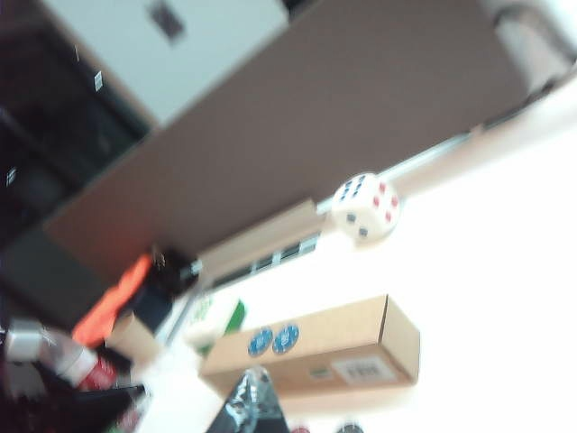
Would you say the rectangular box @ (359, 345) is less than 20 inches from the gripper's fingertips? True or false?
True
